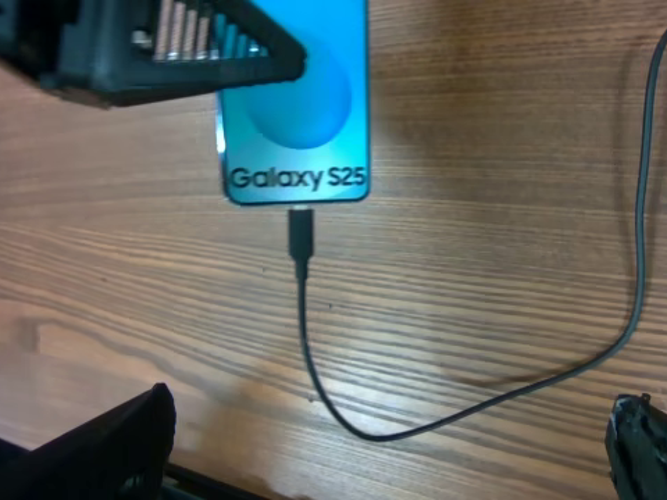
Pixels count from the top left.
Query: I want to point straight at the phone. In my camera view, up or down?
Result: It has to go up to point at the phone.
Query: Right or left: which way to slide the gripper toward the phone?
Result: Left, I think.
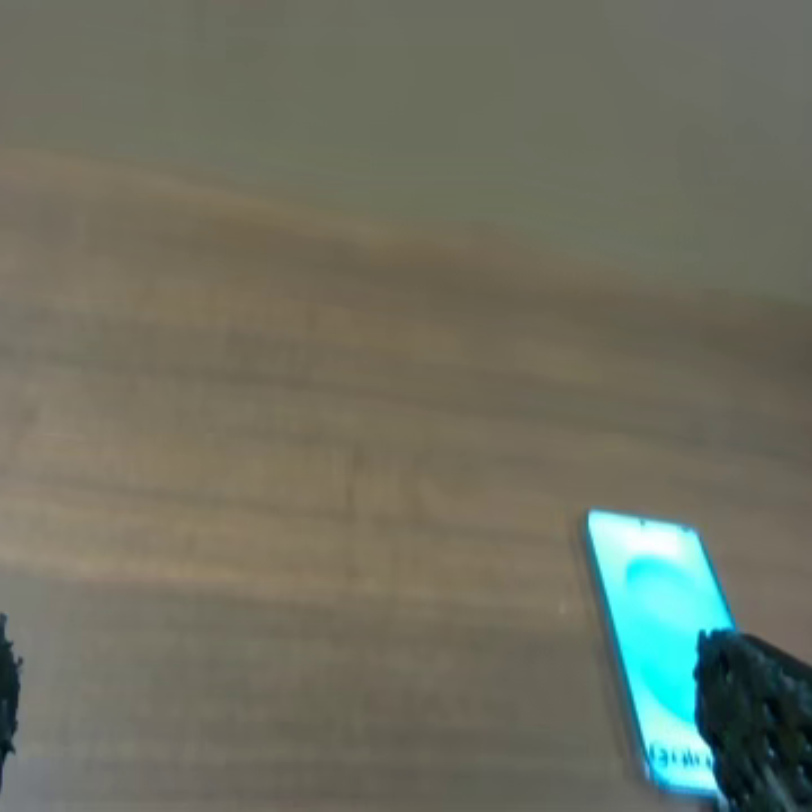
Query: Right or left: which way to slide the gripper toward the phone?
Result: Right, I think.
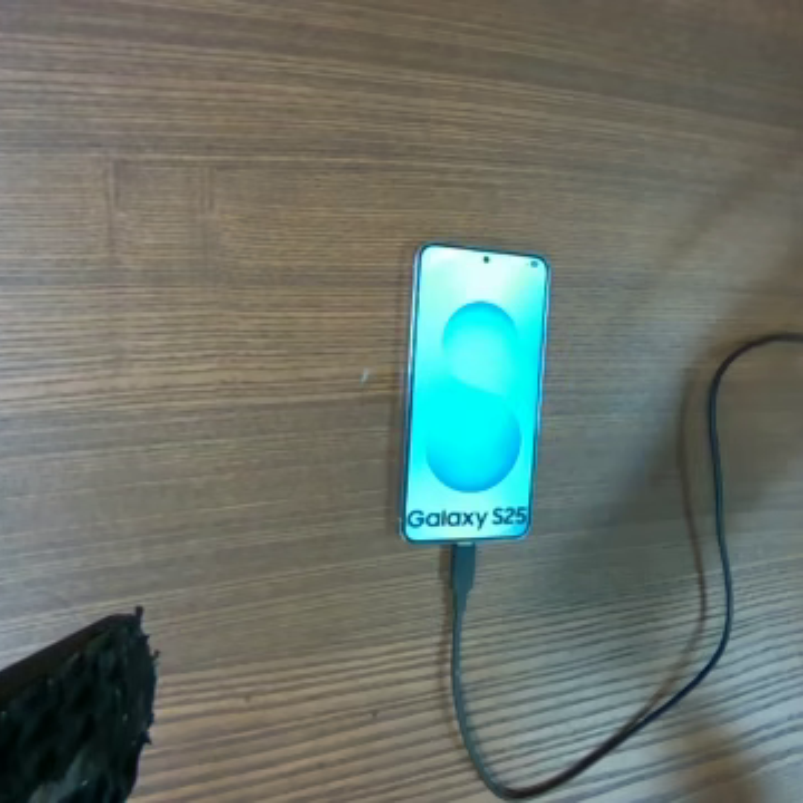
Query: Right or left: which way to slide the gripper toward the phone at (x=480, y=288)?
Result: Left, I think.
